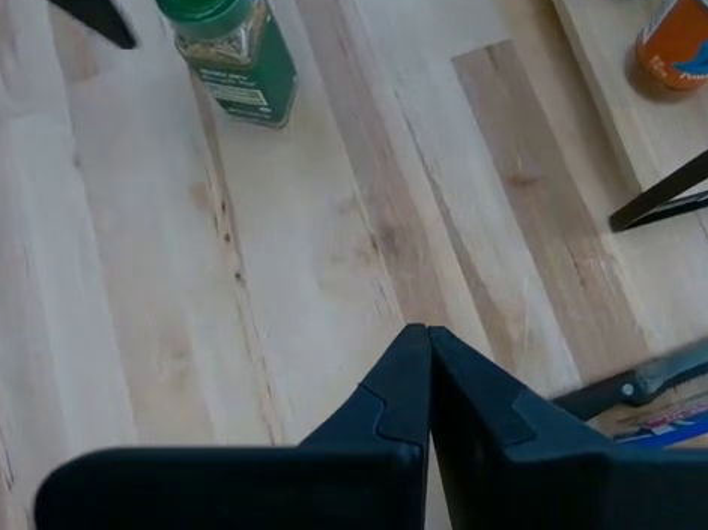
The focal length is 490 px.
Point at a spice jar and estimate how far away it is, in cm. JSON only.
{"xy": [230, 44], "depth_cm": 24.6}
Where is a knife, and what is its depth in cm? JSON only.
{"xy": [632, 389], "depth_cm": 27.3}
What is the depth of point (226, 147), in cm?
32.9
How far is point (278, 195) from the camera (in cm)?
32.0
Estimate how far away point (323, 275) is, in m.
0.307
